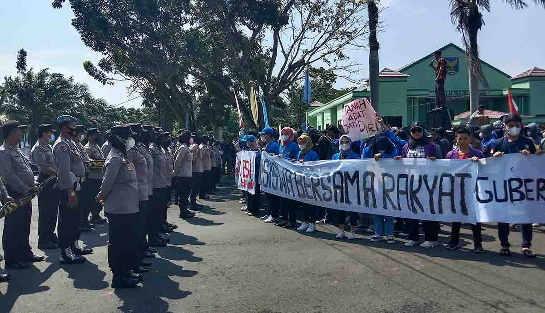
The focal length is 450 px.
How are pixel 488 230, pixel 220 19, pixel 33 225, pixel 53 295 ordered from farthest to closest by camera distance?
1. pixel 220 19
2. pixel 33 225
3. pixel 488 230
4. pixel 53 295

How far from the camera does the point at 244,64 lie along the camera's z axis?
83.5 ft

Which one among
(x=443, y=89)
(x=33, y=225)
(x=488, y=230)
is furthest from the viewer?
(x=443, y=89)

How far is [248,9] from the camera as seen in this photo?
24.8m

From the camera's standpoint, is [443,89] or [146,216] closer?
[146,216]

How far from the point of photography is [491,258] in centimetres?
638

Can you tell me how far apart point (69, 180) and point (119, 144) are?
1555 millimetres

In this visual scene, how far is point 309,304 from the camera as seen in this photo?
4770mm

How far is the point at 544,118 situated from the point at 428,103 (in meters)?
9.47

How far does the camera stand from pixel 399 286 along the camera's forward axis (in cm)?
523

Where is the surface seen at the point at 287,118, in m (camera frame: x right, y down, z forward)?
(1.72, -4.46, 52.03)

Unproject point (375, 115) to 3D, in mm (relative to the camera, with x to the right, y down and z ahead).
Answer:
(1784, -717, 7723)

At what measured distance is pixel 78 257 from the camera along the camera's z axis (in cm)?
686

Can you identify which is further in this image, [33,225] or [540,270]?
[33,225]

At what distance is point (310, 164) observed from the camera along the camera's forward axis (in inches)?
349

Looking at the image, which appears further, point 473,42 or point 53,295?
point 473,42

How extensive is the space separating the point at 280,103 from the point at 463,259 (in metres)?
25.7

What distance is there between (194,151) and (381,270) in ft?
26.3

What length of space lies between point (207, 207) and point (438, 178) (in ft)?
24.6

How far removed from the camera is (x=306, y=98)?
11.9m

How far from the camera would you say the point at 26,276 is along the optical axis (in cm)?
619

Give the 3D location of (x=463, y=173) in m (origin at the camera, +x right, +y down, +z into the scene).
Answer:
(2.96, 0.27, 6.89)

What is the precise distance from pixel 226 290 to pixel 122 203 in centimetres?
172
